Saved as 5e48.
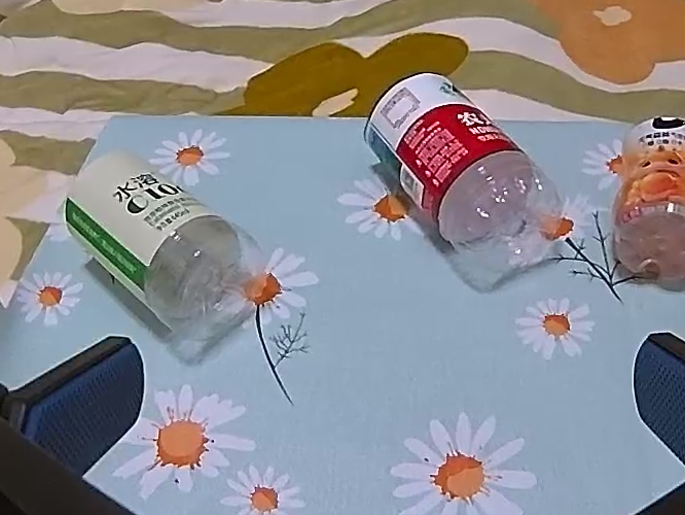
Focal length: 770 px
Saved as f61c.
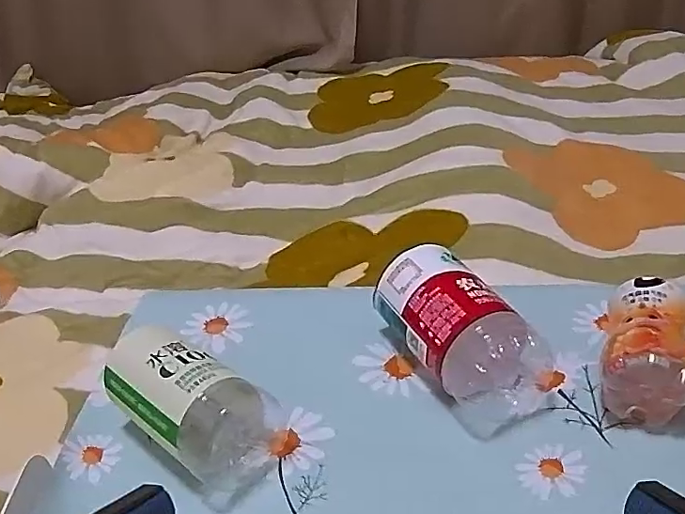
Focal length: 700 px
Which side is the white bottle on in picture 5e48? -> Left.
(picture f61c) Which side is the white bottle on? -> Right.
